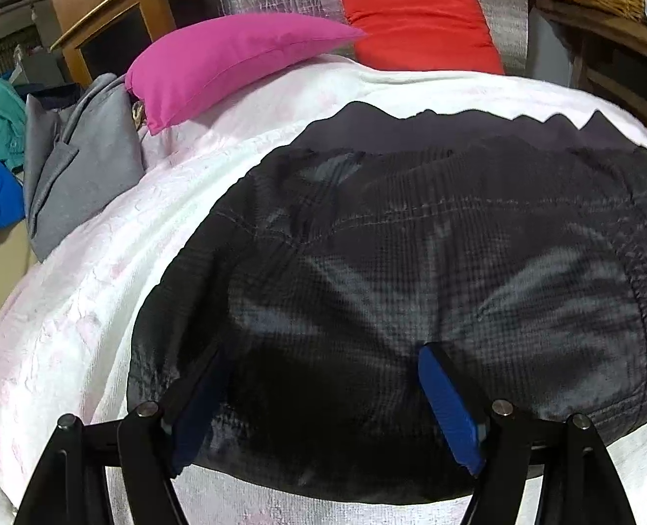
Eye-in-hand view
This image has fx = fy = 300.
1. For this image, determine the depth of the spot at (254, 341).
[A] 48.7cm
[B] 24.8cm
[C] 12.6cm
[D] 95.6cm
[C] 12.6cm
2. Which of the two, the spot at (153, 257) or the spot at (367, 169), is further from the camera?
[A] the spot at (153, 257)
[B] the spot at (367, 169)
[A] the spot at (153, 257)
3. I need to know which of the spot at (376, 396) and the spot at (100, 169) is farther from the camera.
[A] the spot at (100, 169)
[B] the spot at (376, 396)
[A] the spot at (100, 169)
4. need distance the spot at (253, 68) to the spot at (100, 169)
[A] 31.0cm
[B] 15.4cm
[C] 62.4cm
[A] 31.0cm
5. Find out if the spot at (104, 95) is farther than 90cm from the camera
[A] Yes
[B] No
[B] No
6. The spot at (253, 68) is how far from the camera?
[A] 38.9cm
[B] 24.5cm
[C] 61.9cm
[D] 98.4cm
[A] 38.9cm
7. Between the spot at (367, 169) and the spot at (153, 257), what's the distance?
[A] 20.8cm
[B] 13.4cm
[A] 20.8cm
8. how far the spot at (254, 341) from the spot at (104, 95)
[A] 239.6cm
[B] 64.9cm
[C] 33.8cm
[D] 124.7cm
[B] 64.9cm
